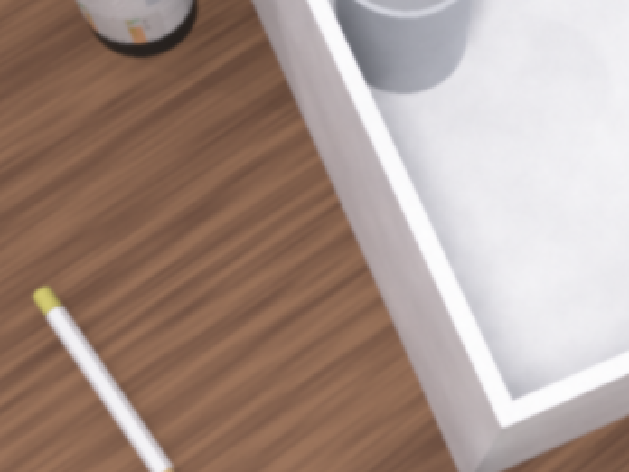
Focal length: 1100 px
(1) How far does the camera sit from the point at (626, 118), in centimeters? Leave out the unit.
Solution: 55.7
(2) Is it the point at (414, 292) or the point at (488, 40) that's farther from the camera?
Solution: point at (488, 40)
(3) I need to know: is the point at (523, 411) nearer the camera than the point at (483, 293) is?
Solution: Yes.
